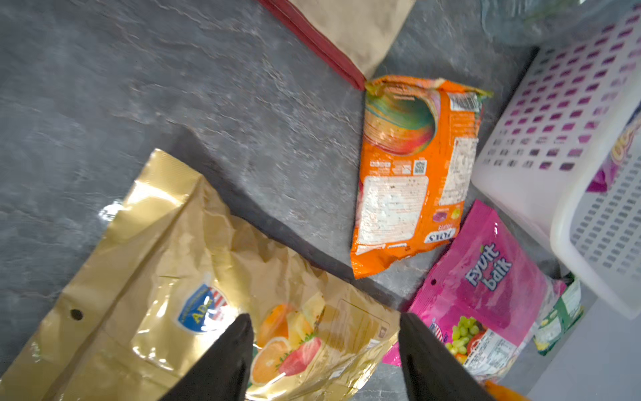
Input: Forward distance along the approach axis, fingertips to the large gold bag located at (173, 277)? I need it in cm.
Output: Approx. 4.0 centimetres.
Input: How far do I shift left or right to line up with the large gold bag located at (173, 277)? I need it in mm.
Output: Left by 92 millimetres.
